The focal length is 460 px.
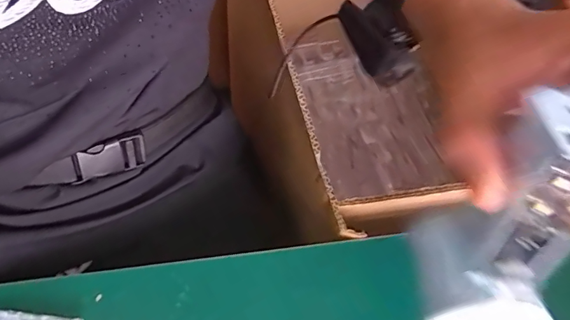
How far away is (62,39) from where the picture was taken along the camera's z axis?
0.215 meters

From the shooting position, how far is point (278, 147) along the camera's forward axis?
0.459 metres

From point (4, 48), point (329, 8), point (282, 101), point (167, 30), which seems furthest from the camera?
point (329, 8)

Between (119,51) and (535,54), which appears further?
(119,51)

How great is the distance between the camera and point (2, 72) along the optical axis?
217 mm

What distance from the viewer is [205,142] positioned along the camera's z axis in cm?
40.1

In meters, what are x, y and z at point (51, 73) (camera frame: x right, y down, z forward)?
(-0.131, -0.048, 0.239)

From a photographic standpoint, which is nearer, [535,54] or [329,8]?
[535,54]

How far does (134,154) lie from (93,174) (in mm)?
34

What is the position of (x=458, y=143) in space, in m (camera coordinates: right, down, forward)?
(0.073, -0.008, 0.214)

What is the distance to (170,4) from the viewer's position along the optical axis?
0.826 ft

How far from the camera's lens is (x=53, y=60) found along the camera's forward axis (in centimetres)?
22.7

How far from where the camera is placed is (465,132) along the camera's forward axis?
210mm

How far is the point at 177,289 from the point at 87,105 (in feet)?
0.463

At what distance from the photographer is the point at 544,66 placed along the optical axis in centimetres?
21.3

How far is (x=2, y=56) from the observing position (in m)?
0.207

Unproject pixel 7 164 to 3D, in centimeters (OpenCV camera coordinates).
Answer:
(-18.8, 0.3, 28.9)

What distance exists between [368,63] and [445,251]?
13.7cm

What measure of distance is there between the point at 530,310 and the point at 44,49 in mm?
266

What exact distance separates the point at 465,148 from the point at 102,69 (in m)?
0.207

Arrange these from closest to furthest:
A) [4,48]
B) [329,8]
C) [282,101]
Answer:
[4,48] → [282,101] → [329,8]

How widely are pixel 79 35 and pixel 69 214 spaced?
182 mm

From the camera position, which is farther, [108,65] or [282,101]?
[282,101]
